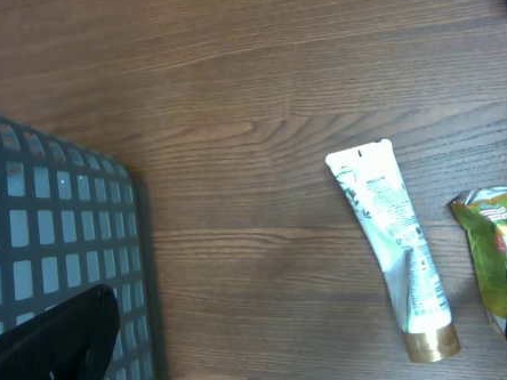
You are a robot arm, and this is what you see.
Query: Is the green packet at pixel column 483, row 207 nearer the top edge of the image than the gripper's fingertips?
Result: yes
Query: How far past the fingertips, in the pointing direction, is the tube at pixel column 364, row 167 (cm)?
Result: 26.8
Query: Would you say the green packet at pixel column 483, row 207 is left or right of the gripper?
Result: right
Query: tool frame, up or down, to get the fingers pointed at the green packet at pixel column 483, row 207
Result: down
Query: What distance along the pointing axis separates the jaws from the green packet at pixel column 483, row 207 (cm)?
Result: 20.7
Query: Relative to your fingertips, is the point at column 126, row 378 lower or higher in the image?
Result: lower
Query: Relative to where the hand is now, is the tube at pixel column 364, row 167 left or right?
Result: right
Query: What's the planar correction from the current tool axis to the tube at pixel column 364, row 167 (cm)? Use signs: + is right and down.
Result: [5.9, 8.4]
